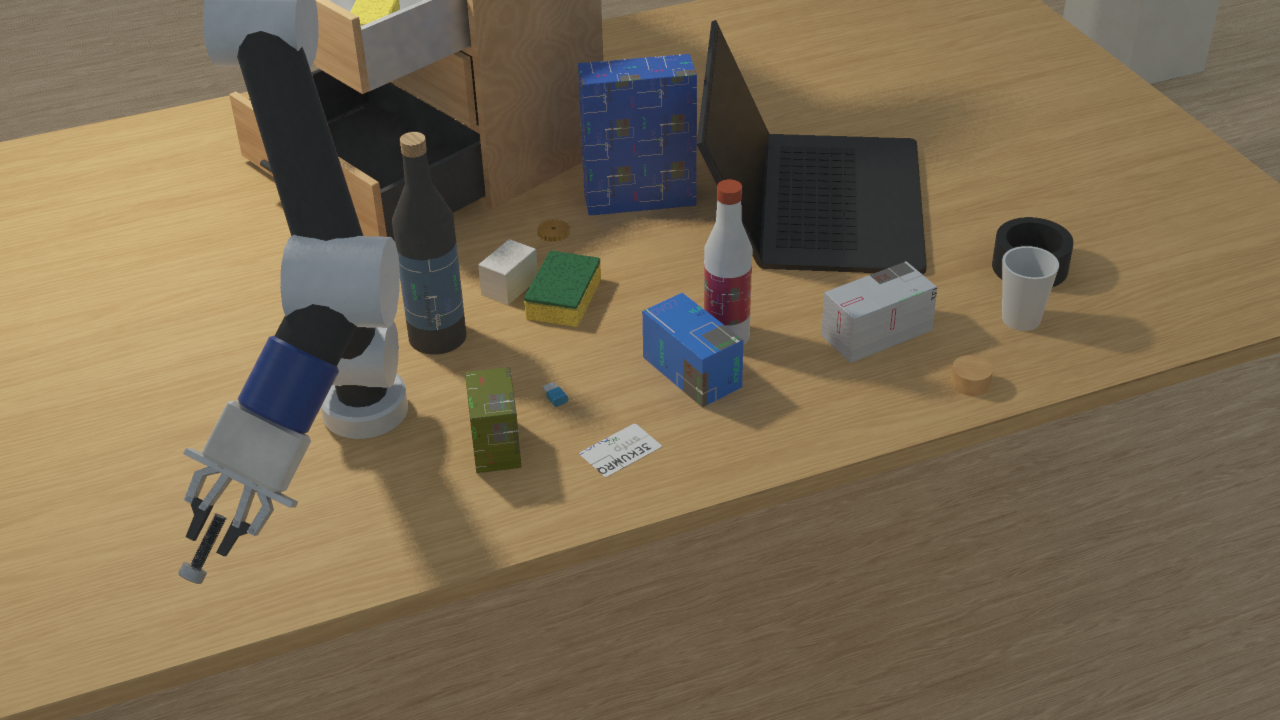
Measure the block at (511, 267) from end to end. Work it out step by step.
True size ≈ 9.3 cm
Edges: (481, 294), (533, 249)
Size in pixels = sqrt((533 - 481)^2 + (294 - 249)^2) = 69 px
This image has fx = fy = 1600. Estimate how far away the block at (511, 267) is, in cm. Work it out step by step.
Distance from the camera = focal length * true size / size in pixels = 1600 * 9.3 / 69 = 215.7 cm
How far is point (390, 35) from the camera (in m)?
2.07
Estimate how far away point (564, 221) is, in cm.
228.6
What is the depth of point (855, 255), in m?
2.20
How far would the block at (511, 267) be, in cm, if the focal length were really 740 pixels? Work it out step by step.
Distance from the camera = focal length * true size / size in pixels = 740 * 9.3 / 69 = 99.7 cm
